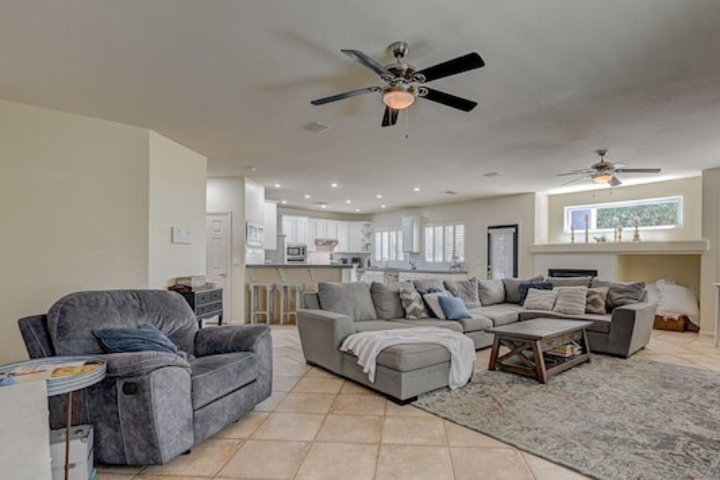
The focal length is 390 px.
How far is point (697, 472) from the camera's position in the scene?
1.93m

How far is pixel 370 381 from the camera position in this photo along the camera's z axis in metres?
3.28

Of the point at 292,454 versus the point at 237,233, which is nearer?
the point at 292,454

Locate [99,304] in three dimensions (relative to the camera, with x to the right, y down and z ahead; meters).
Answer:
(-1.68, 0.43, 2.64)

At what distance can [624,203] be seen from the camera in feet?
23.6

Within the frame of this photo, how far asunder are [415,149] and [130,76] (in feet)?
10.2

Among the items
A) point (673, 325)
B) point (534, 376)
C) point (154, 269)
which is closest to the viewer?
point (534, 376)

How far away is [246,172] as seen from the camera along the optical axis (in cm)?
666

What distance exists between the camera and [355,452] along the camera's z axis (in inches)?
90.4

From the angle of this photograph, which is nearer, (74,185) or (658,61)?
(658,61)

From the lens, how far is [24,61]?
3.03 metres

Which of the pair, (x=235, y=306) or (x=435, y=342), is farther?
(x=235, y=306)

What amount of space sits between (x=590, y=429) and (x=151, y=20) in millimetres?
3771

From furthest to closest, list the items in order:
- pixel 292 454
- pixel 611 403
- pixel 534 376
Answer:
pixel 534 376, pixel 611 403, pixel 292 454

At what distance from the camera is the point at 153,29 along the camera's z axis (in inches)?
99.2

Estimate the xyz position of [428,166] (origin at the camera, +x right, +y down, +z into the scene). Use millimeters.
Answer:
(1073, -1107, 5952)

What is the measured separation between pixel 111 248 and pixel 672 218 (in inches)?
335

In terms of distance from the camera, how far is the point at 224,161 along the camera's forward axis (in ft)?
19.4

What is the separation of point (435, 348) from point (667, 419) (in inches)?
68.1

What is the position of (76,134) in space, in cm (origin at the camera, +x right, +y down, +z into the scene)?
(-282, -104, 417)

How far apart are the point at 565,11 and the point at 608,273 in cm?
612

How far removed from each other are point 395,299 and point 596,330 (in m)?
2.48

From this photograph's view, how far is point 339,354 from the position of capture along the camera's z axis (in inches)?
144
